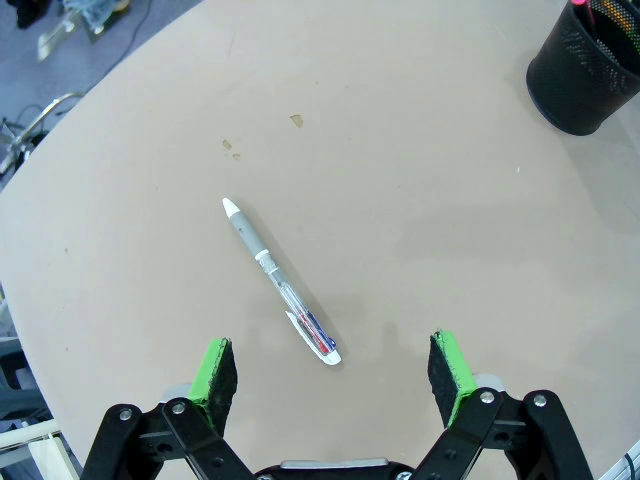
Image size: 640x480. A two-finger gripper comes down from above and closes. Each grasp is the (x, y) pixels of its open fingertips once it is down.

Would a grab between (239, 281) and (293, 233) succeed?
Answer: Yes

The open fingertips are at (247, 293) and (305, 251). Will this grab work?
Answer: Yes

